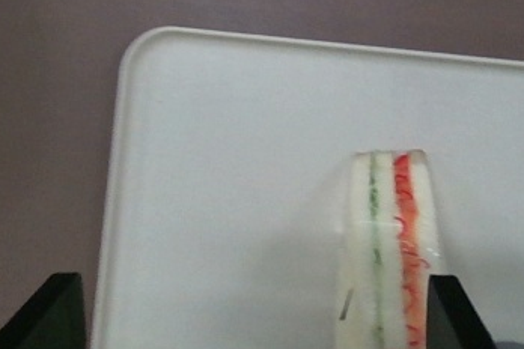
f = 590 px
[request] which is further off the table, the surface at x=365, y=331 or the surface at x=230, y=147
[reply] The surface at x=365, y=331.
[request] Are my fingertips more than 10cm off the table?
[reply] Yes.
